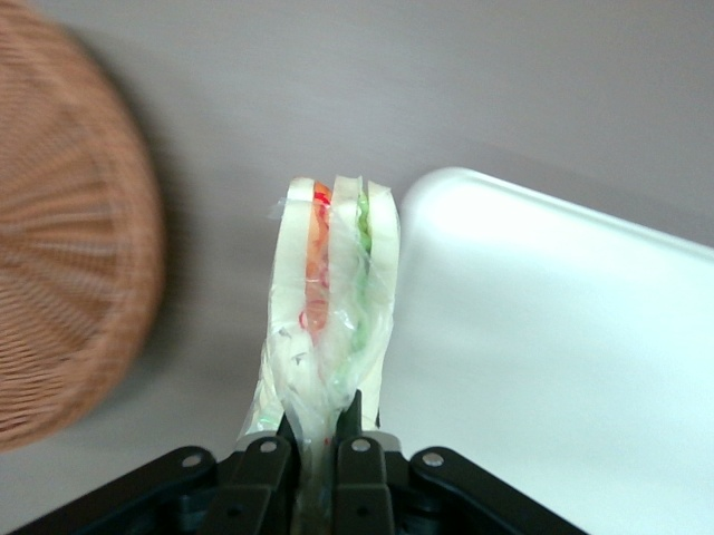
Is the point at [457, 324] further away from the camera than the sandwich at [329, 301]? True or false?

true

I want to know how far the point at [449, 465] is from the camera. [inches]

4.2

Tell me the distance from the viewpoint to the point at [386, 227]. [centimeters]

15.8

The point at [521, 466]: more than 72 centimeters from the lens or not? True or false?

false

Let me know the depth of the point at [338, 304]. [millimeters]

143

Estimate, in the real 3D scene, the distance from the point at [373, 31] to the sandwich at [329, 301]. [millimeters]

202

